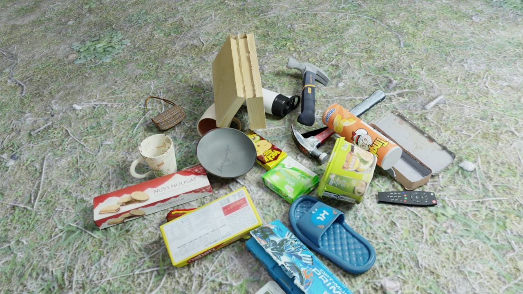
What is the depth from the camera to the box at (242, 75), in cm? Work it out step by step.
Edge pixels: (243, 33), (252, 130)
Real span across the view ≈ 26.1 cm
Span in pixels = √((252 - 243)² + (130 - 33)²) = 97 px
Focal length ≈ 370 px
Distance = focal length × real span / span in pixels = 370 × 26.1 / 97 = 99.6 cm
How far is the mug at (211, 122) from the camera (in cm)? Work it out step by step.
Edge pixels: (197, 124), (241, 123)
Real span across the view ≈ 12.3 cm
Span in pixels = √((241 - 197)² + (124 - 123)²) = 44 px
Distance = focal length × real span / span in pixels = 370 × 12.3 / 44 = 103.4 cm
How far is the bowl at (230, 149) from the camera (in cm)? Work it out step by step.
Edge pixels: (196, 153), (256, 153)
Real span across the view ≈ 15.1 cm
Span in pixels = 256 - 196 = 60 px
Distance = focal length × real span / span in pixels = 370 × 15.1 / 60 = 93.1 cm
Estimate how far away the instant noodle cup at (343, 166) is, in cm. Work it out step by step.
Edge pixels: (343, 137), (320, 196)
Real span across the view ≈ 14.3 cm
Span in pixels = √((343 - 320)² + (196 - 137)²) = 63 px
Distance = focal length × real span / span in pixels = 370 × 14.3 / 63 = 84.0 cm
